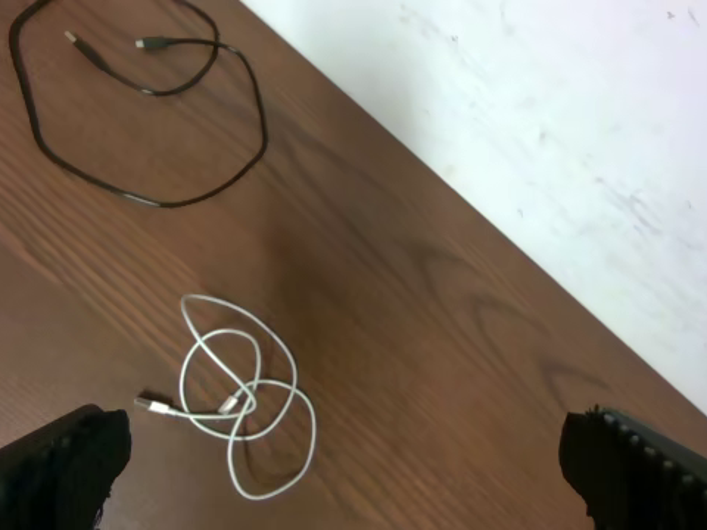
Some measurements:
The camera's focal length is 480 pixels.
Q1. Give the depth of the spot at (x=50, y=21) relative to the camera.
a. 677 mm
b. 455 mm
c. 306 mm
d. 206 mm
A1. b

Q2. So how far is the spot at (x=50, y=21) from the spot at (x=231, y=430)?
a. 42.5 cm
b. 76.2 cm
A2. a

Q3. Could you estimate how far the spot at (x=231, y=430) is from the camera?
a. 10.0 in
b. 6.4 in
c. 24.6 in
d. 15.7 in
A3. d

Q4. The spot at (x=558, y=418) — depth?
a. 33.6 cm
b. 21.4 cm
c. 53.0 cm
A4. c

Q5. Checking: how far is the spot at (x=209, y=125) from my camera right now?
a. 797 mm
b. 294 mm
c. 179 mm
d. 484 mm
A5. d

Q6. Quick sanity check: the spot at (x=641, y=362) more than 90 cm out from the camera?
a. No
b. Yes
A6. a

